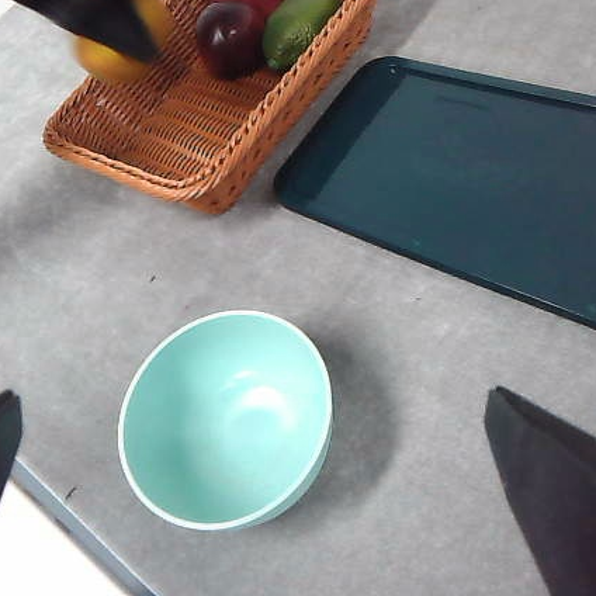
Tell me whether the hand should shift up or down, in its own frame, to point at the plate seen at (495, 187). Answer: down
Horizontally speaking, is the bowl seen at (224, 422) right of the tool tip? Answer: no
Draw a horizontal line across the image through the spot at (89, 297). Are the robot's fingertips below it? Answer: yes
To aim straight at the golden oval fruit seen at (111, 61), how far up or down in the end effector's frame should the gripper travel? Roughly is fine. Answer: up 38 millimetres
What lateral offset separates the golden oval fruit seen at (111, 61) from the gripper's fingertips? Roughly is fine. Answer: left 103 millimetres
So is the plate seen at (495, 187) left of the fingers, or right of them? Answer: right
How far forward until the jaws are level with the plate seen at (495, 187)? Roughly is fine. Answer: 303 millimetres
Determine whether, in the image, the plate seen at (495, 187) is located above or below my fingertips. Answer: above
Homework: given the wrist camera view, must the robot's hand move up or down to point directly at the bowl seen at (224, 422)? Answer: down
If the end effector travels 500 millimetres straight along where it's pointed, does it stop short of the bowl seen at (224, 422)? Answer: no
